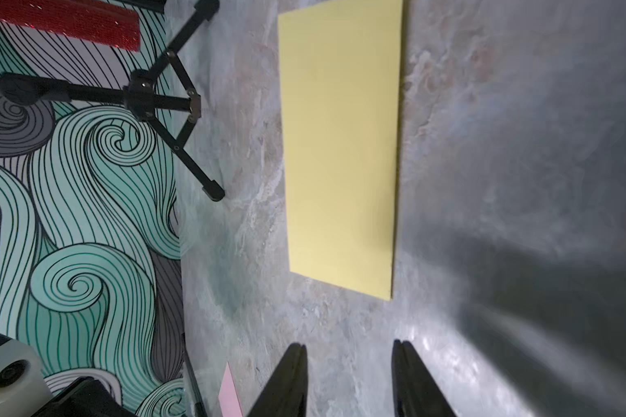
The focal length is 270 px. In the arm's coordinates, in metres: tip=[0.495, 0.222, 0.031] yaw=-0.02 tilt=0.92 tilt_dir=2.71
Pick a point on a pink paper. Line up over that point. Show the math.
Pink paper: at (226, 396)
Spot straight below the gripper: (401, 329)
Error right in the picture ≈ -0.302 m
Error up in the picture ≈ -0.237 m
Picture right, in the arm's axes = (cos(yaw), sin(yaw)) = (cos(-0.02), sin(-0.02)) = (1.000, -0.020)
Picture up, in the arm's axes = (-sin(yaw), cos(yaw)) = (0.020, 1.000)
Move = error right × picture right + error up × picture up = -0.302 × (1.000, -0.020) + (-0.237) × (0.020, 1.000) = (-0.307, -0.231) m
Target = tip + move = (0.495, 0.222) + (-0.307, -0.231) = (0.188, -0.009) m
Distance to move = √((-0.307)² + (-0.231)²) = 0.384 m
Already lined up (within 0.02 m)? 0.384 ≥ 0.02, so no
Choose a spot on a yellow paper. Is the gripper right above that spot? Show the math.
Yellow paper: at (341, 38)
Spot straight below the gripper: (401, 329)
Error right in the picture ≈ -0.034 m
Error up in the picture ≈ 0.115 m
Picture right, in the arm's axes = (cos(yaw), sin(yaw)) = (cos(-0.02), sin(-0.02)) = (1.000, -0.020)
Picture up, in the arm's axes = (-sin(yaw), cos(yaw)) = (0.020, 1.000)
Move = error right × picture right + error up × picture up = -0.034 × (1.000, -0.020) + 0.115 × (0.020, 1.000) = (-0.032, 0.116) m
Target = tip + move = (0.495, 0.222) + (-0.032, 0.116) = (0.463, 0.338) m
Distance to move = √((-0.032)² + 0.116²) = 0.120 m
Lined up (within 0.02 m)? 0.120 ≥ 0.02, so no
